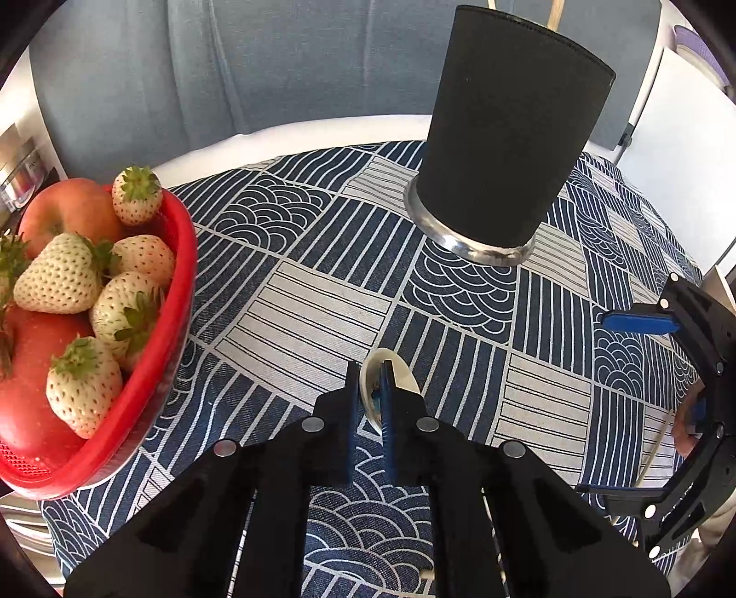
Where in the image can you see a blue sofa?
(276, 60)

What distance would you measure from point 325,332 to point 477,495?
0.370 ft

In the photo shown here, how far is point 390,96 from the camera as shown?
0.936 feet

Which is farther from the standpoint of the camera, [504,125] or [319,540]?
[504,125]

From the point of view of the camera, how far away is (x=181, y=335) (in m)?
0.09

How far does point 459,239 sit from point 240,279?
14.7 cm

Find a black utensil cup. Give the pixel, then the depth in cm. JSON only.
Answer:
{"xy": [511, 152], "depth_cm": 12.6}

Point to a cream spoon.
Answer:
(405,375)

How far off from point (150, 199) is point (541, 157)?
0.677 feet

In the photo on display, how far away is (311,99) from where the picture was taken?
25.8cm

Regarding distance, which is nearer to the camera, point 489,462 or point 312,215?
point 489,462

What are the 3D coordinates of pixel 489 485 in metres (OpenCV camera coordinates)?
(0.035, 0.054, 0.064)

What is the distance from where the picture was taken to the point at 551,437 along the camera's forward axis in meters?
0.12

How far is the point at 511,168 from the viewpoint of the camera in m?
0.13

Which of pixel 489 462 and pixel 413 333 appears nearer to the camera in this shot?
pixel 489 462

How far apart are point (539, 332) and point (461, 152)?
0.12 meters

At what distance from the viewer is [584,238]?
0.748 feet

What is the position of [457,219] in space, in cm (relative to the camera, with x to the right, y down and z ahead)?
(6.1, -5.4, 17.9)

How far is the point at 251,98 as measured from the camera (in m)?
0.23

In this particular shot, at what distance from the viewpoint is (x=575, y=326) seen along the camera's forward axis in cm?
16.6
